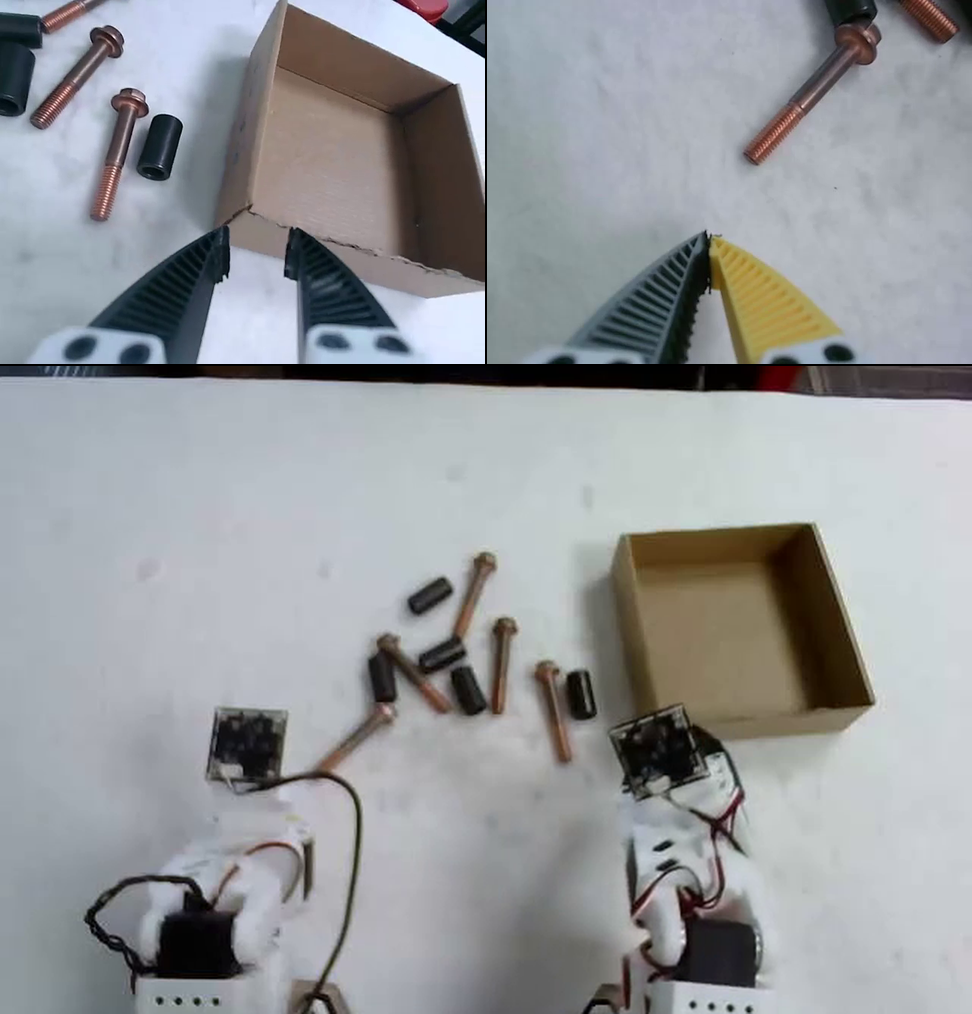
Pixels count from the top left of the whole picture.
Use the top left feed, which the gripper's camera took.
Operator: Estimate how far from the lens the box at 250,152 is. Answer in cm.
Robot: 16.1 centimeters.
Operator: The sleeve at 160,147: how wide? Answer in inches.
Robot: 0.6 inches.
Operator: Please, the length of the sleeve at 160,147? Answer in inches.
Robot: 1.4 inches.
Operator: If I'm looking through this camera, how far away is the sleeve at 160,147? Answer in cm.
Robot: 17.5 centimeters.
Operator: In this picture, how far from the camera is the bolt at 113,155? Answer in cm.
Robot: 16.9 centimeters.
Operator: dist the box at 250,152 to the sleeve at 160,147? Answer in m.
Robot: 0.048 meters.
